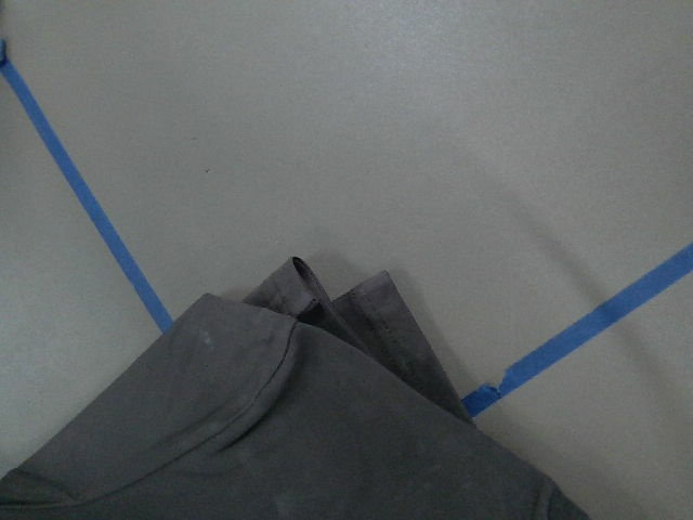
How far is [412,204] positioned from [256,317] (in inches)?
4.03

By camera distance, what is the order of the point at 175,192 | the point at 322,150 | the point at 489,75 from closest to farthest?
1. the point at 489,75
2. the point at 322,150
3. the point at 175,192

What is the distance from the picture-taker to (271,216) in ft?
0.902

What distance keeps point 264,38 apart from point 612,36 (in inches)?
7.00

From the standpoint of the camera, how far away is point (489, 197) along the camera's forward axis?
0.245 metres

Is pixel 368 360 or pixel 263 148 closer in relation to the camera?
pixel 368 360

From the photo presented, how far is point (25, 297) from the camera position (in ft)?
1.047

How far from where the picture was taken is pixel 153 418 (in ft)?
0.915

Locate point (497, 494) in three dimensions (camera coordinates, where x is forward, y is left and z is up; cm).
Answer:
(22.1, -6.6, -10.4)

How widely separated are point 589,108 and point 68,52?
0.308m

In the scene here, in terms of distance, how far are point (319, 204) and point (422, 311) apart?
0.078 metres

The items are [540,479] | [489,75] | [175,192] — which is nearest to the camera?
[540,479]

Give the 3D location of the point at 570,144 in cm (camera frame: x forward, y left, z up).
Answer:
(23.6, -10.5, 5.4)

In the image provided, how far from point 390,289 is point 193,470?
140 millimetres

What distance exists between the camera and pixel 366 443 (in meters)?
0.245

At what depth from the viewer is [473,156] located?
0.248 meters

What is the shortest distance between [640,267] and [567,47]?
0.109 m

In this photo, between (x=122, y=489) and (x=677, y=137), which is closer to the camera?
(x=677, y=137)

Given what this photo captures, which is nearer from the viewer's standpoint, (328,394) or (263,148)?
(328,394)

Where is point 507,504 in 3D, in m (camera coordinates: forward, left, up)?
(0.219, -0.070, -0.108)

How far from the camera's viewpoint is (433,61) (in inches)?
10.04

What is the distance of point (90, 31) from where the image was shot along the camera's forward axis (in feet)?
1.028

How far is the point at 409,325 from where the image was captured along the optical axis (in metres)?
0.250
